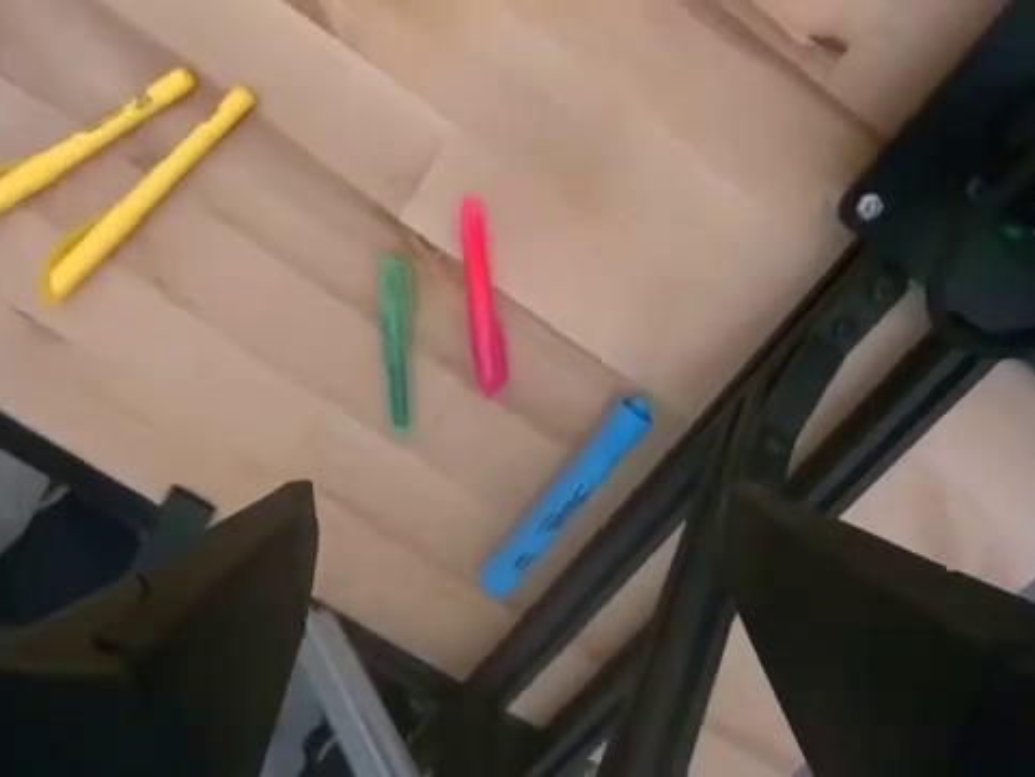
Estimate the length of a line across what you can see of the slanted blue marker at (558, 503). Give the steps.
Physical size ≈ 12.4 cm
Opposite edges: (486, 590), (645, 399)
Size in pixels = sqrt((645 - 486)^2 + (590 - 399)^2) = 249 px
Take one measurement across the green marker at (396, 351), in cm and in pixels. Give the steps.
Physical size ≈ 8.1 cm
Opposite edges: (396, 255), (396, 428)
Size in pixels = 428 - 255 = 173 px
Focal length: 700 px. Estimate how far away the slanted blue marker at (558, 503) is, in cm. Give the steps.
Depth = focal length * physical size / size in pixels = 700 * 12.4 / 249 = 34.9 cm
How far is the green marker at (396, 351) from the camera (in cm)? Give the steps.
Depth = focal length * physical size / size in pixels = 700 * 8.1 / 173 = 32.8 cm
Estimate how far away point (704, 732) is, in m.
0.39
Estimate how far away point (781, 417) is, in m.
0.28
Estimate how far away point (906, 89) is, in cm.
27.0
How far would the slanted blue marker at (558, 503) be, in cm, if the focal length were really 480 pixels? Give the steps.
Depth = focal length * physical size / size in pixels = 480 * 12.4 / 249 = 23.9 cm
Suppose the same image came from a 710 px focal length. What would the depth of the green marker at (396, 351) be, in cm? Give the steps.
Depth = focal length * physical size / size in pixels = 710 * 8.1 / 173 = 33.2 cm
